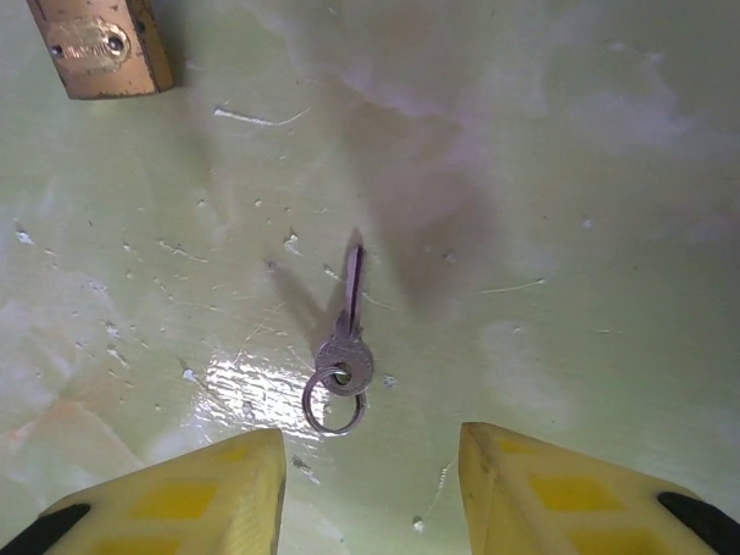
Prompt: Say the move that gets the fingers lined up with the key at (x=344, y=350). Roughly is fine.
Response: Left 6 millimeters; up 8 millimeters.

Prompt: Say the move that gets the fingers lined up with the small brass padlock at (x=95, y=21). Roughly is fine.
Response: Left 62 millimeters; up 77 millimeters.

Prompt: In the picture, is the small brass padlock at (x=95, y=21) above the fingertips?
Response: Yes.

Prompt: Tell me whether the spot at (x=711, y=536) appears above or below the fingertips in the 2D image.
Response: Below.

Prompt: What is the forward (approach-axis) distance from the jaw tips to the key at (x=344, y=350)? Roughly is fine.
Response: Approximately 22 millimeters.

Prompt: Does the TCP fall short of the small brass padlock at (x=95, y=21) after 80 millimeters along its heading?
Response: No.

